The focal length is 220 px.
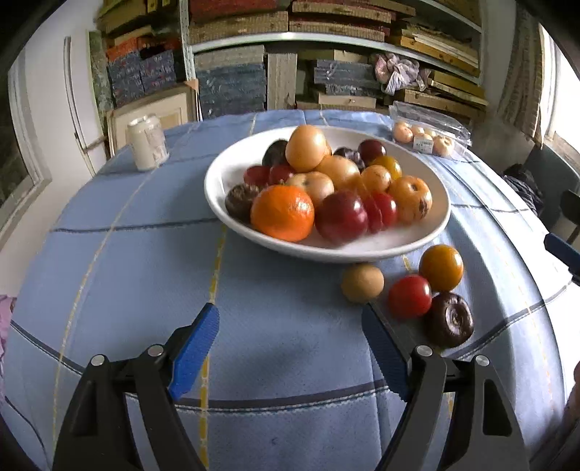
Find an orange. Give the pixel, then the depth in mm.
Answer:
[283,213], 141 mm

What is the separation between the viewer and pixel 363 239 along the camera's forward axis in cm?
17.5

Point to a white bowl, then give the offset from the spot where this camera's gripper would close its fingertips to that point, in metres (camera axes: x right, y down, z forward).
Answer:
(232, 170), offset (-0.066, -0.121, 0.106)

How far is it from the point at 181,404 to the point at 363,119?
1.885 feet

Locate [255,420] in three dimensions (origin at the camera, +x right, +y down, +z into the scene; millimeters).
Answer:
(-20, 98, 97)

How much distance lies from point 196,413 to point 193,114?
1296mm

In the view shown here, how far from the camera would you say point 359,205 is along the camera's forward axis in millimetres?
153

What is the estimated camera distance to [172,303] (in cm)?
14.7

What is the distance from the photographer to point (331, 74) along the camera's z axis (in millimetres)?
931

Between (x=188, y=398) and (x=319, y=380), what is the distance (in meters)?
0.081

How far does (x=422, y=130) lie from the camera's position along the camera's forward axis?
0.355m

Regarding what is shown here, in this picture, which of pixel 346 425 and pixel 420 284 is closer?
pixel 346 425

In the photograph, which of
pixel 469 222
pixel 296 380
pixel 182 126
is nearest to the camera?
pixel 296 380

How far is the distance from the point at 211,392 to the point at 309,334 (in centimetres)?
7.2

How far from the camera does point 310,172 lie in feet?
0.682

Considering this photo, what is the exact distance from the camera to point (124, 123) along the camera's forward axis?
0.886 meters

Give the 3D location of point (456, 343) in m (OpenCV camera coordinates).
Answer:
(0.110, 0.064, 0.108)

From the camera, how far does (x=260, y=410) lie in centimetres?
10.1

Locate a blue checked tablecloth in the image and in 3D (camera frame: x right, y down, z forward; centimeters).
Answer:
[145, 272], at (-12.9, 2.3, 16.6)

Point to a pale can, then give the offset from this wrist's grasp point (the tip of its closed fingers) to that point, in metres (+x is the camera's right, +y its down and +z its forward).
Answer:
(147, 142), offset (-0.227, -0.199, 0.140)

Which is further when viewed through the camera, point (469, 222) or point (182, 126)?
point (182, 126)
